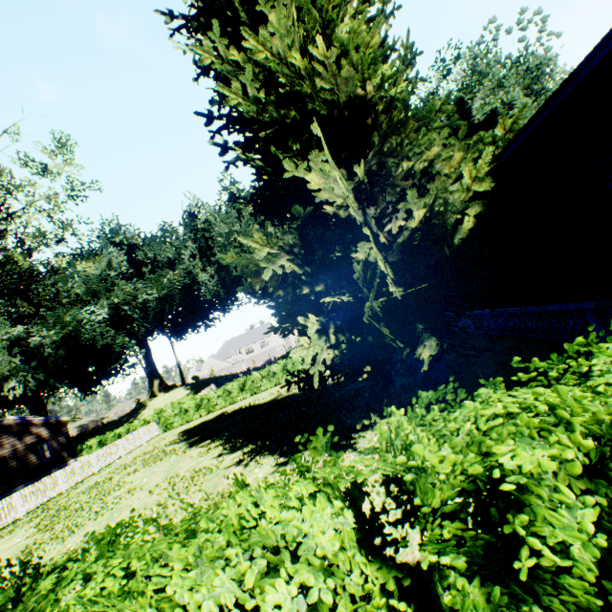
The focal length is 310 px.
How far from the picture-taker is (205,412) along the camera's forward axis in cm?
2783

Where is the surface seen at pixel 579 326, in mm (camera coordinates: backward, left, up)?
(-7512, -6702, -505)

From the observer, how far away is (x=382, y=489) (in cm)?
515

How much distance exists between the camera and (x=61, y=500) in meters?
16.8

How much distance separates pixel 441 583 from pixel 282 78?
29.5 ft

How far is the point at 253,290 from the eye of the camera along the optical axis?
8.80m

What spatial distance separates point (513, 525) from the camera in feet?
4.30

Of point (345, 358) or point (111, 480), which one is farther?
point (111, 480)

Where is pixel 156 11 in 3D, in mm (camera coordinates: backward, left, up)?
(-10242, 5009, 9842)

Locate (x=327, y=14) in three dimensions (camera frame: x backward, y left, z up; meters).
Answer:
(-7.46, -0.52, 7.10)

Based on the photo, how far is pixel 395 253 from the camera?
698 centimetres

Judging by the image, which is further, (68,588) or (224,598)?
(68,588)

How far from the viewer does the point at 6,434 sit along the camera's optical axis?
25344 mm

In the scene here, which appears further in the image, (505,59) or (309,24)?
(505,59)

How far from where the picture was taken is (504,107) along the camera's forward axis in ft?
79.6

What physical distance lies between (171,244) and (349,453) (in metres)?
56.9

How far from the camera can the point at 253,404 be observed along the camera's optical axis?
20.9 meters

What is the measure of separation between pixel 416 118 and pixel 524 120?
27.1 metres

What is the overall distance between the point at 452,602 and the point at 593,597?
0.60m

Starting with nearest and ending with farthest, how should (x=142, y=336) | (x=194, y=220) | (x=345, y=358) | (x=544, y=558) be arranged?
(x=544, y=558) → (x=345, y=358) → (x=194, y=220) → (x=142, y=336)

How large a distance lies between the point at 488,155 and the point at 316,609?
626cm

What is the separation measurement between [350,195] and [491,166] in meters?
2.75

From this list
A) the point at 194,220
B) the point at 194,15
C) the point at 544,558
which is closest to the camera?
the point at 544,558
